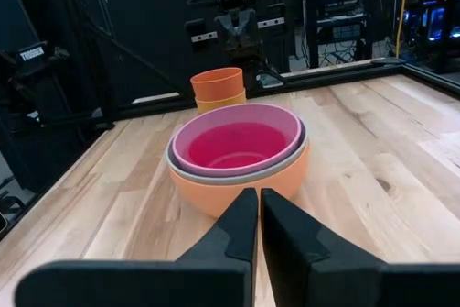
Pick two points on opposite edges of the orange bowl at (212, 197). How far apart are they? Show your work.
Physical size ≈ 14.1 cm
Edges: (181, 194), (307, 173)
Apparent size = sqrt((307 - 181)^2 + (194 - 173)^2) = 128 px
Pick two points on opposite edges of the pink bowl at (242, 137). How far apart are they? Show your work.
Physical size ≈ 14.5 cm
Edges: (173, 153), (300, 127)
Apparent size = sqrt((300 - 173)^2 + (153 - 127)^2) = 130 px
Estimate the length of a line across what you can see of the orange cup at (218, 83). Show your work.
Physical size ≈ 7.4 cm
Edges: (194, 89), (242, 79)
Apparent size = sqrt((242 - 194)^2 + (89 - 79)^2) = 49 px
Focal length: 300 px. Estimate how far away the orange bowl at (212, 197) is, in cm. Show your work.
Depth = focal length * physical size / apparent size = 300 * 14.1 / 128 = 33.0 cm
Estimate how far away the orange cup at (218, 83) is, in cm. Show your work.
Depth = focal length * physical size / apparent size = 300 * 7.4 / 49 = 45.3 cm
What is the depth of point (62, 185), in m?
0.499
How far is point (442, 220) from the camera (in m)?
0.291
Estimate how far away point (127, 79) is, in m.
0.942
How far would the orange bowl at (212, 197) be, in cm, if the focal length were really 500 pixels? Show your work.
Depth = focal length * physical size / apparent size = 500 * 14.1 / 128 = 55.1 cm
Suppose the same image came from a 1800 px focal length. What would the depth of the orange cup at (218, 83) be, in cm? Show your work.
Depth = focal length * physical size / apparent size = 1800 * 7.4 / 49 = 271.8 cm
